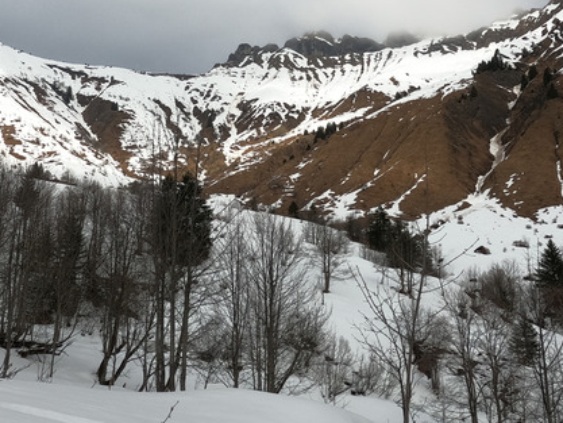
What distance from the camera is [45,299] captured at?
2540cm

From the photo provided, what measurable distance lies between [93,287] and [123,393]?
1702 cm

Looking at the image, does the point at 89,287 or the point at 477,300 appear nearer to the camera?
the point at 89,287

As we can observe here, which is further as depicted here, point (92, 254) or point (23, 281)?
point (92, 254)

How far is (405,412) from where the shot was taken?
6.73m

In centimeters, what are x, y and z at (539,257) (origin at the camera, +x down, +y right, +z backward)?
(469, 2711, -4872)

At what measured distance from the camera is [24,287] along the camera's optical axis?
20.0 meters

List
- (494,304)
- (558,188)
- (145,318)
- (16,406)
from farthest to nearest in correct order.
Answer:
(558,188), (494,304), (145,318), (16,406)

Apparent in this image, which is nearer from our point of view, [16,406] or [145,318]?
[16,406]

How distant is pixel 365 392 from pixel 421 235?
25.2m

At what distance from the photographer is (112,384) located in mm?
20858

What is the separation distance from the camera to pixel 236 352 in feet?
77.1

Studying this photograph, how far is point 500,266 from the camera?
50727 millimetres

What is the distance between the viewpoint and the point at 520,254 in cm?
5781

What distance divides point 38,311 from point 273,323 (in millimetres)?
12376

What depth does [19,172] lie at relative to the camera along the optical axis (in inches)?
1075

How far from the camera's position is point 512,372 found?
26.9 meters

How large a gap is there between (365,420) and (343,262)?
30.4 m

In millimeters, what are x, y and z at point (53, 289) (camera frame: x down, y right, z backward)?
(4238, -12572, -25946)

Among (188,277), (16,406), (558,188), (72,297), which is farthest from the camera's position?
(558,188)

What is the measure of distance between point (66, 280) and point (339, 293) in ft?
77.5

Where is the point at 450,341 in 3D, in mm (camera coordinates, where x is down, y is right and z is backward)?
(8348, 11017, -30727)

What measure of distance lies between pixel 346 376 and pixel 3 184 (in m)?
21.9
